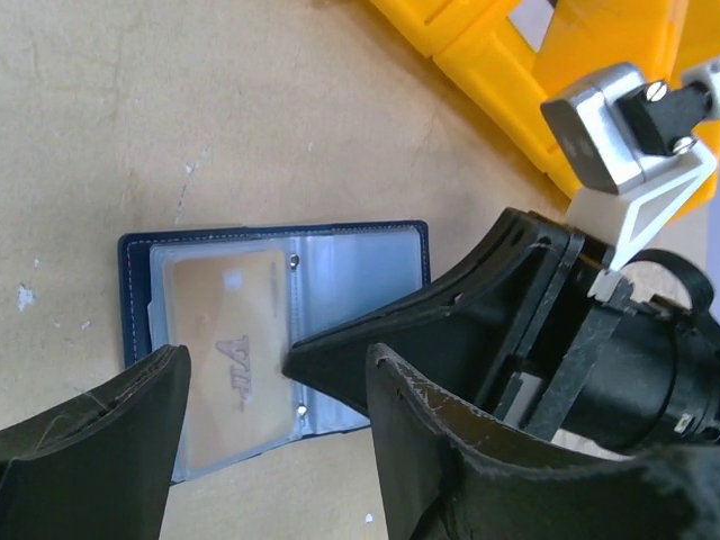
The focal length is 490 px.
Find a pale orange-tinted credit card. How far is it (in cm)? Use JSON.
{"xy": [225, 289], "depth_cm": 20.5}
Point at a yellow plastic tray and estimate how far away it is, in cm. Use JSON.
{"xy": [663, 34], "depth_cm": 27.3}
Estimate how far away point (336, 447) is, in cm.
25.3
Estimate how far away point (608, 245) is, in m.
0.168
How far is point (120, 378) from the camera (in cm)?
10.9
